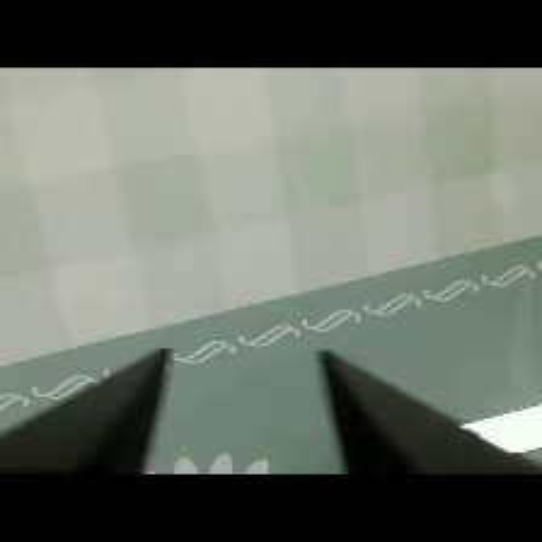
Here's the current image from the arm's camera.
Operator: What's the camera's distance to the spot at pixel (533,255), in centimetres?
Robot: 33.0
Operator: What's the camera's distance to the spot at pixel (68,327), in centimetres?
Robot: 28.1
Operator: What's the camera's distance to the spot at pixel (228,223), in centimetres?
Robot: 28.6
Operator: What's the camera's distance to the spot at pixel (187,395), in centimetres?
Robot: 30.3
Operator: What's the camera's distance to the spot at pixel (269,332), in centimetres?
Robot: 30.6
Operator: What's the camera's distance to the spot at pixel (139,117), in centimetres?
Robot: 26.4
